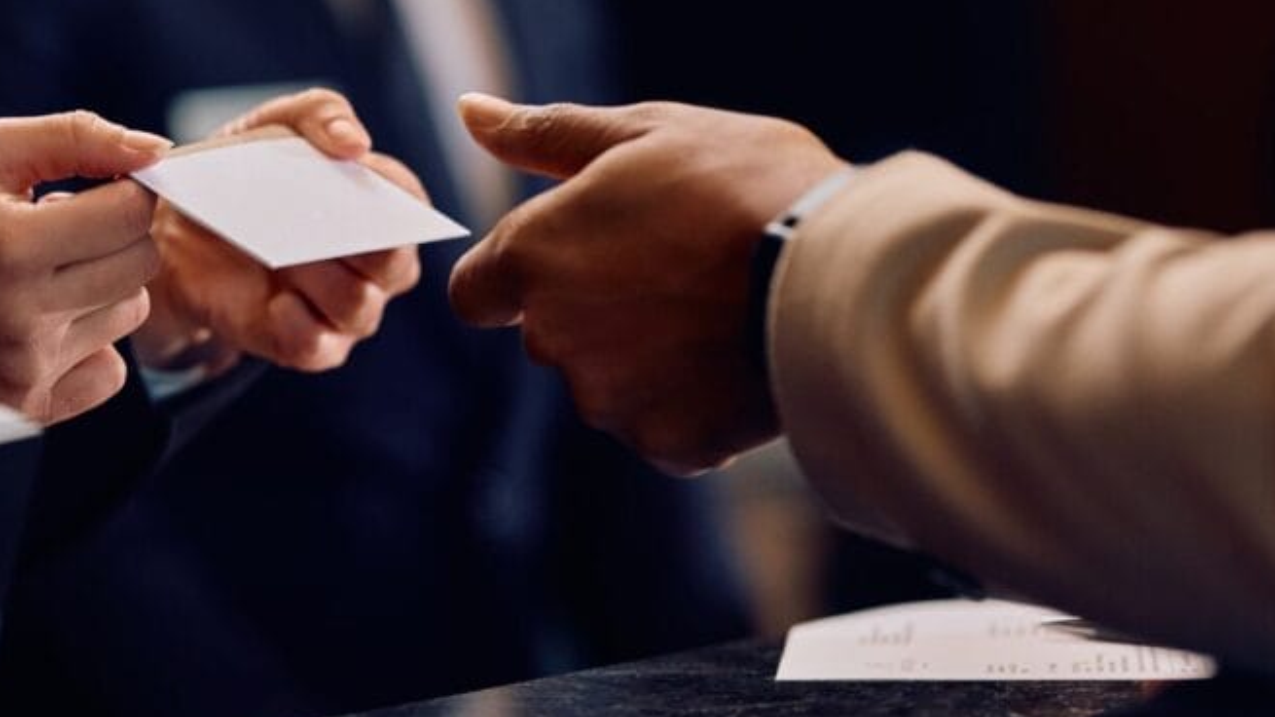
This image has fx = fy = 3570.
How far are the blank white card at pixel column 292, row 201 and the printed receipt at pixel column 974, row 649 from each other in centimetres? My estimate is 25.6 cm.
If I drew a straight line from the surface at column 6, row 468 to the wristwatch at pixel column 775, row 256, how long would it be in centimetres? Somewhere around 22.4 cm.
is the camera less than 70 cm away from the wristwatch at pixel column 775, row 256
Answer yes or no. no
